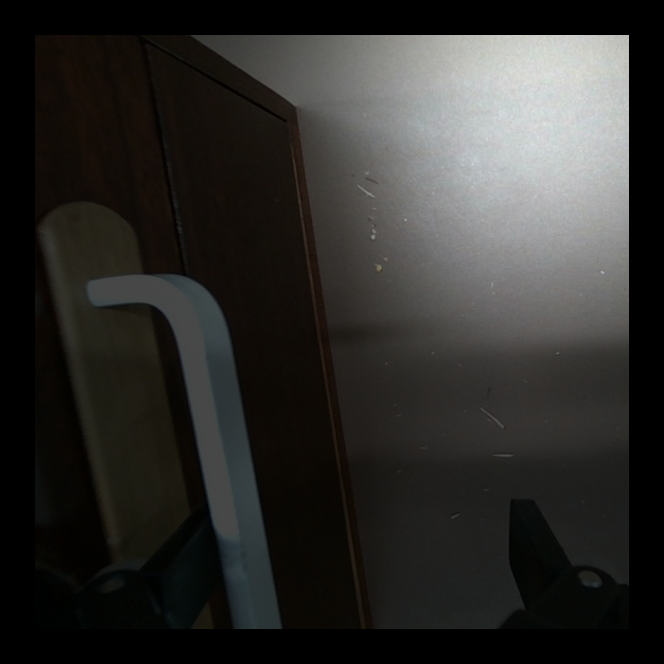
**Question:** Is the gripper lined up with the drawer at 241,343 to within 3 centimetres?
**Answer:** No

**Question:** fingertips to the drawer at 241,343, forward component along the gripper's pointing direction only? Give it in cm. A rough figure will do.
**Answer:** 3

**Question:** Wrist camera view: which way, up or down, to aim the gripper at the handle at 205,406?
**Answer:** up

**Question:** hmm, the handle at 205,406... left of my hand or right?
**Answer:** left

